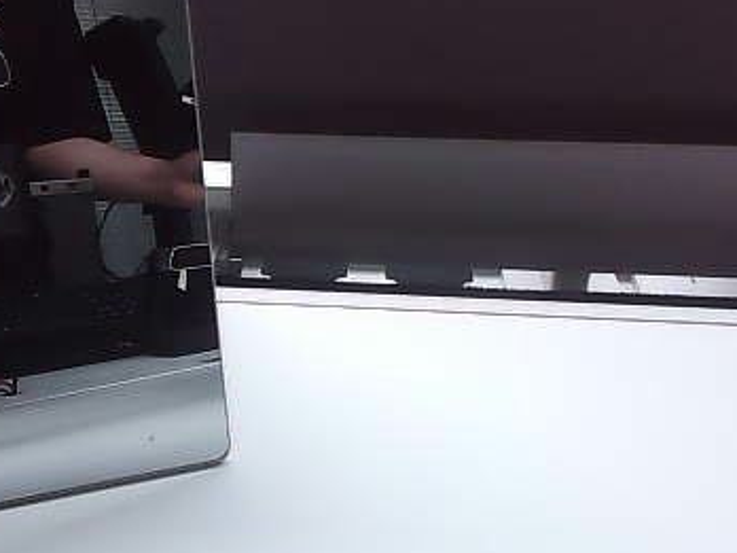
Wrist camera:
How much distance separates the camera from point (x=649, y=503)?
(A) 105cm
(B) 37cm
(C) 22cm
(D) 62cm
(B) 37cm
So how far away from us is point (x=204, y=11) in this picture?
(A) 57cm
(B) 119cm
(A) 57cm
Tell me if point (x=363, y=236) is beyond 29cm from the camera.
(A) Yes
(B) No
(A) Yes
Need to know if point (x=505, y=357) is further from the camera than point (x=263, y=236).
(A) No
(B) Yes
(A) No
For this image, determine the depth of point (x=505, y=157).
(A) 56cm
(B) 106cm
(A) 56cm
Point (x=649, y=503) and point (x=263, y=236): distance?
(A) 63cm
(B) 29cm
(B) 29cm
